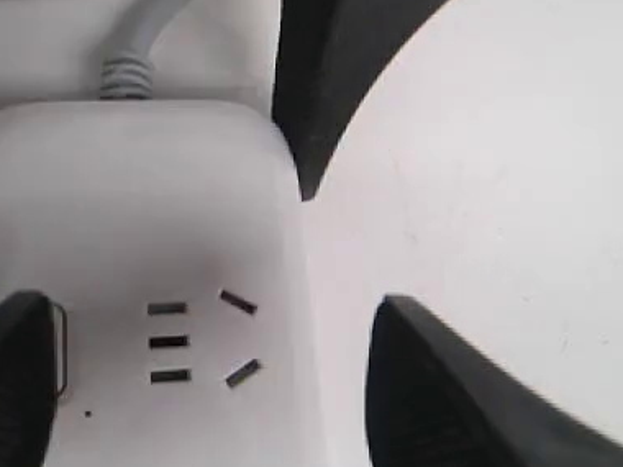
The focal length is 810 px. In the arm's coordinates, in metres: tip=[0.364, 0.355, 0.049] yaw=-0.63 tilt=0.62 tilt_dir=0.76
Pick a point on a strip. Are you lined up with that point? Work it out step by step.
Strip: at (174, 235)
Going straight down, the gripper lands at: (186, 389)
Error right in the image ~ -0.003 m
Error up in the image ~ 0.028 m
Image right, in the arm's axes = (cos(yaw), sin(yaw)) = (cos(-0.63), sin(-0.63)) = (0.808, -0.589)
Image up, in the arm's axes = (-sin(yaw), cos(yaw)) = (0.589, 0.808)
Move = error right * image right + error up * image up = -0.003 * (0.808, -0.589) + 0.028 * (0.589, 0.808) = (0.014, 0.024) m
Goal = tip + move = (0.364, 0.355) + (0.014, 0.024) = (0.378, 0.379) m
Length of the move = sqrt(0.014**2 + 0.024**2) = 0.028 m
Lined up (within 0.02 m)? 0.028 >= 0.02, so no
